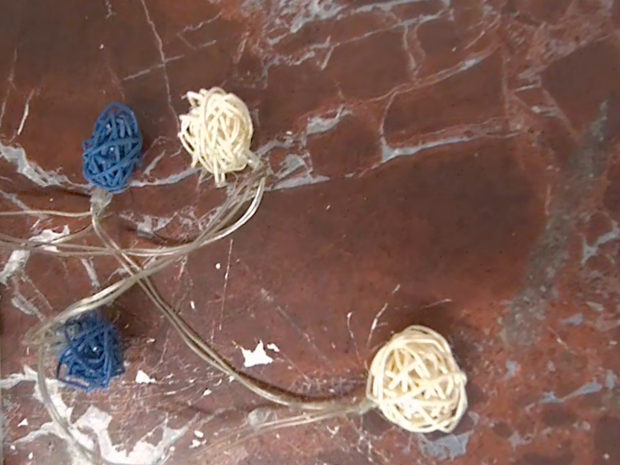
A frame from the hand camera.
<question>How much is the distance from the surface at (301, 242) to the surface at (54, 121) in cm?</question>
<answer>12.6</answer>
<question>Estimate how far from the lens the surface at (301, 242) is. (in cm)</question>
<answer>21.9</answer>
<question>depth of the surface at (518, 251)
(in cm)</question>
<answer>21.2</answer>
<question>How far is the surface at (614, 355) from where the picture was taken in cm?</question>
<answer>20.5</answer>
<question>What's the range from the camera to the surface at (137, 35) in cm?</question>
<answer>23.4</answer>
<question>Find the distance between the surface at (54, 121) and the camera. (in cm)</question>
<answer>23.5</answer>
